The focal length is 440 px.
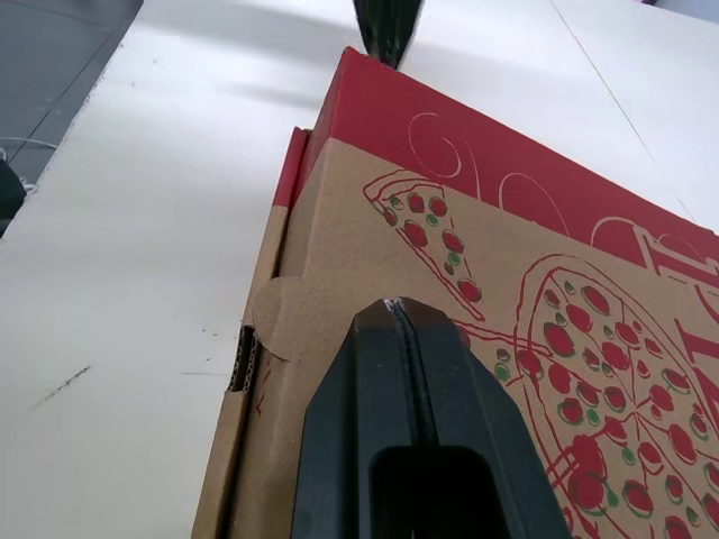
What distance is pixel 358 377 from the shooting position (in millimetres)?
68

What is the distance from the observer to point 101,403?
0.510 feet

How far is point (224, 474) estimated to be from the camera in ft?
0.30

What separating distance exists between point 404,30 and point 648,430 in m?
0.17

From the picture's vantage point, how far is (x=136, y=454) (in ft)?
0.49

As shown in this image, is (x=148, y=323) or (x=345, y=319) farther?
(x=148, y=323)

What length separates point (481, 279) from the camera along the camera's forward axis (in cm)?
12.8

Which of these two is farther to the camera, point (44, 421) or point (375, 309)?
point (44, 421)

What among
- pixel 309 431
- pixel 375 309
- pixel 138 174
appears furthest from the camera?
pixel 138 174

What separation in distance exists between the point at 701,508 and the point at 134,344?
190 mm

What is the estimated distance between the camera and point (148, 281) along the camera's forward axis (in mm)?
187

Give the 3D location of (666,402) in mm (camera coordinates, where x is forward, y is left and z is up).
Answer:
(134, -94, -40)

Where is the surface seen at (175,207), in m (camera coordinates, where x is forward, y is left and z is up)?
(0.209, 0.088, 0.031)

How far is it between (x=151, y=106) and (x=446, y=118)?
17.1cm

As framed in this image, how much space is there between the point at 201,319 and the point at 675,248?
202mm

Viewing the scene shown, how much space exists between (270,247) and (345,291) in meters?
0.04

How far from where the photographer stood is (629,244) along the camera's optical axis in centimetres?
17.3

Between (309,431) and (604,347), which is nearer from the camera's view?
(309,431)

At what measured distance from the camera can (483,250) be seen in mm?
135

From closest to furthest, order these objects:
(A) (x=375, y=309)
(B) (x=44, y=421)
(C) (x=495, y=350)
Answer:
(A) (x=375, y=309)
(C) (x=495, y=350)
(B) (x=44, y=421)

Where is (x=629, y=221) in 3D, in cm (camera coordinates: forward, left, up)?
(18.2, -11.2, 2.1)

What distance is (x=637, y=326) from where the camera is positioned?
0.487 feet
